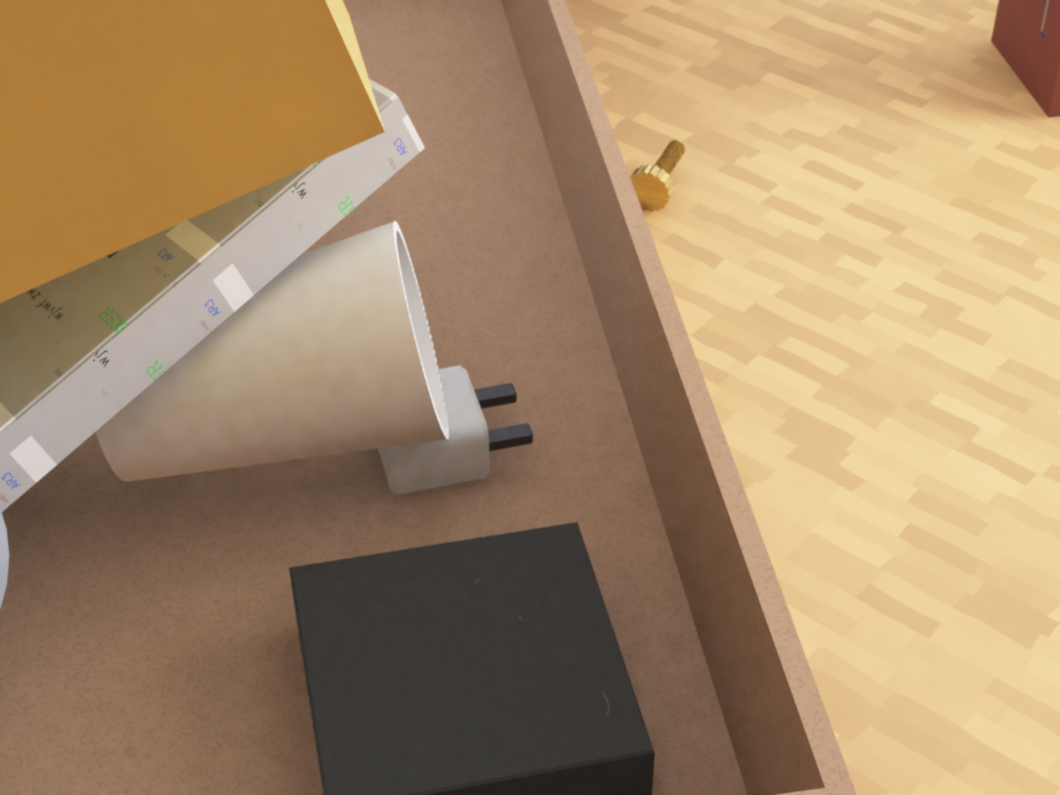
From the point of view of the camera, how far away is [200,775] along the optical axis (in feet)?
1.676

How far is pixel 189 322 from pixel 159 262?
20mm

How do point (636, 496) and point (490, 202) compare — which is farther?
point (490, 202)

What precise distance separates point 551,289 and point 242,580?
18.4 cm

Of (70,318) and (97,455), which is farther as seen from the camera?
(97,455)

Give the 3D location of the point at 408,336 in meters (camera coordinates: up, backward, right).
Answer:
(0.018, -0.532, -0.037)

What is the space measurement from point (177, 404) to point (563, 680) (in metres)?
0.147

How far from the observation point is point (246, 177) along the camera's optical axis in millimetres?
410

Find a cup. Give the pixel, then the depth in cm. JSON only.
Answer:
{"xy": [295, 372], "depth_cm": 53.6}

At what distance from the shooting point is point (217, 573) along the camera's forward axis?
57.1 cm

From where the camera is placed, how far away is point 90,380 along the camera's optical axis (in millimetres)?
516

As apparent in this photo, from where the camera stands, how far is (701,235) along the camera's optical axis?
71.6cm

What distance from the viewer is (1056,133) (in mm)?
771

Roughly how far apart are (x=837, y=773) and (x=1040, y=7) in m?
0.464

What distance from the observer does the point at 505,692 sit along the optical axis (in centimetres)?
49.8

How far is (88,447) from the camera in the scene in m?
0.617

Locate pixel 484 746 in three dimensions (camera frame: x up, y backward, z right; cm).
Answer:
(-9.6, -48.4, -1.3)

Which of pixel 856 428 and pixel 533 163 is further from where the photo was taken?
pixel 533 163
